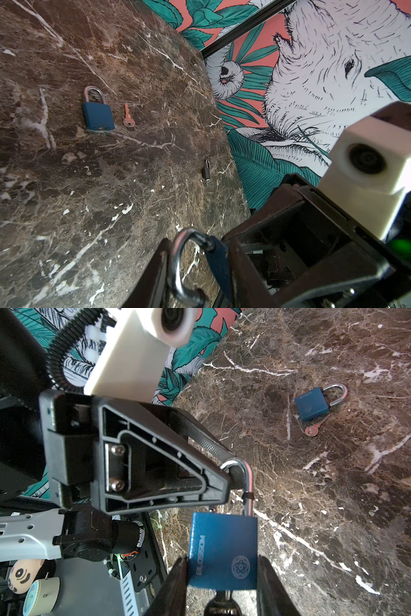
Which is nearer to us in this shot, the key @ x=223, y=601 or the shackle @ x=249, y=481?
The key.

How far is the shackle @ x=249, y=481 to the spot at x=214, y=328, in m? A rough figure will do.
0.59 m.

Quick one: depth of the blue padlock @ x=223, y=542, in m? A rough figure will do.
0.09 m.

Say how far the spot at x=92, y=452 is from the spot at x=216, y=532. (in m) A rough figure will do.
0.09 m.

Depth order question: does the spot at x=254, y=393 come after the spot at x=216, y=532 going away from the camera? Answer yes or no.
Yes.

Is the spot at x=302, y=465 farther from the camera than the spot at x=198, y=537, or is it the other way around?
The spot at x=302, y=465.

